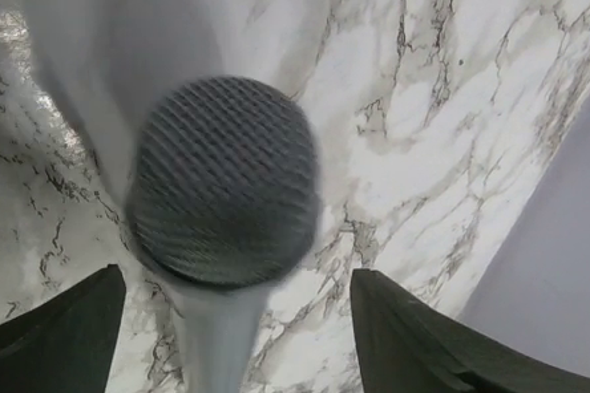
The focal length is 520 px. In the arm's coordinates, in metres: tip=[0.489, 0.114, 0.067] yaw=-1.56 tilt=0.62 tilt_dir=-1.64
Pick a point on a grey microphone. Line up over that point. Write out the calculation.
Grey microphone: pixel (222, 206)
Where the gripper would land: (162, 179)
Offset right in the image: about -0.004 m
Offset up in the image: about 0.037 m (measured parallel to the ground, though from here the point appears below the landing spot)
Image right, in the arm's axes = (cos(yaw), sin(yaw)) = (cos(-1.56), sin(-1.56)) = (0.011, -1.000)
Image up, in the arm's axes = (-sin(yaw), cos(yaw)) = (1.000, 0.011)
Move = offset right * image right + offset up * image up = -0.004 * (0.011, -1.000) + 0.037 * (1.000, 0.011) = (0.037, 0.004) m
Goal = tip + move = (0.489, 0.114) + (0.037, 0.004) = (0.526, 0.118) m
Distance to move = sqrt(0.037^2 + 0.004^2) = 0.037 m
Already lined up (within 0.02 m)? 0.037 >= 0.02, so no
